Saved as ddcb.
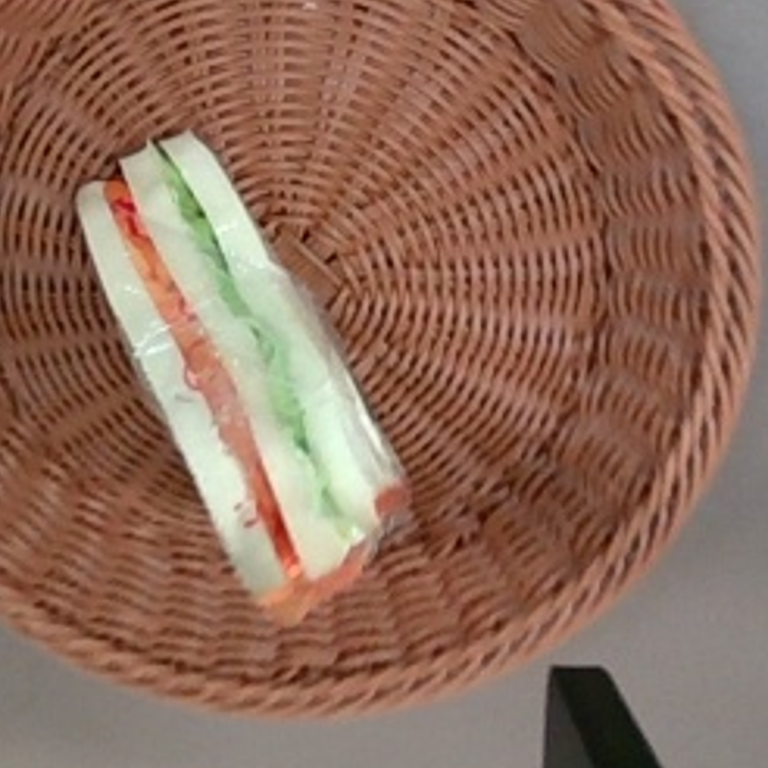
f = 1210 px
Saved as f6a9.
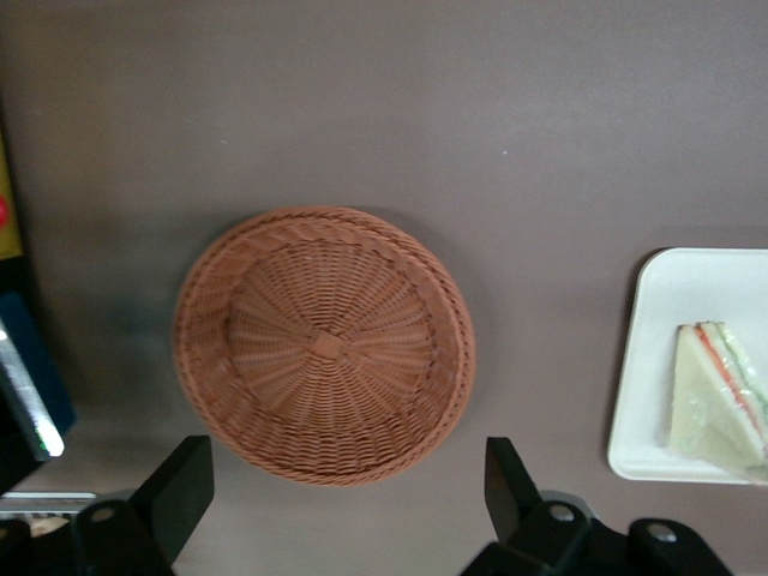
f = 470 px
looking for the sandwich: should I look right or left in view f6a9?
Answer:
Right
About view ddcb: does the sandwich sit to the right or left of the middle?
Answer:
Left
